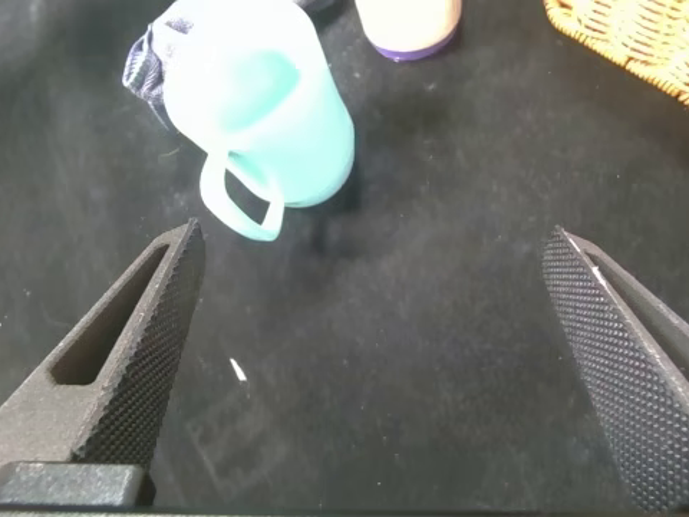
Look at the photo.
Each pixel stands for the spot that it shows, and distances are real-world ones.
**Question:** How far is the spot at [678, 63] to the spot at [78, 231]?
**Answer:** 38.3 centimetres

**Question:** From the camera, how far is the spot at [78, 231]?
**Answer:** 33.8 centimetres

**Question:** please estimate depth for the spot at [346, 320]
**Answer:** 26.0 centimetres

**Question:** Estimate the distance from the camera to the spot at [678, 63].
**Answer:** 22.9 centimetres

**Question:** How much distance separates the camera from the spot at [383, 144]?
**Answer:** 28.6 centimetres

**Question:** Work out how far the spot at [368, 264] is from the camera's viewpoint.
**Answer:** 26.6 centimetres

